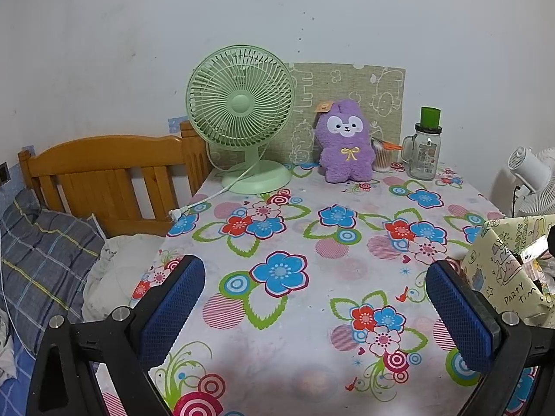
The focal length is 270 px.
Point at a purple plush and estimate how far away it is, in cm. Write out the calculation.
Location: (348, 153)
Opposite edges: (321, 146), (370, 137)
Apparent span = √((370 - 321)² + (146 - 137)²) = 50 px
True span ≈ 12.4 cm
Depth = focal length × true span / apparent span = 270 × 12.4 / 50 = 67.0 cm
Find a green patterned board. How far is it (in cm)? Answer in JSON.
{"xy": [374, 86], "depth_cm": 70.0}
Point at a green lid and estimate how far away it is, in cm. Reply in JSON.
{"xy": [430, 118], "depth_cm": 60.8}
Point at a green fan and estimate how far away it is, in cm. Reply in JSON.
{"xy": [239, 94], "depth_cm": 46.1}
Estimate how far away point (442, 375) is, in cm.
20.6
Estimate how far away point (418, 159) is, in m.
0.653
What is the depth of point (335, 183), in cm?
64.7
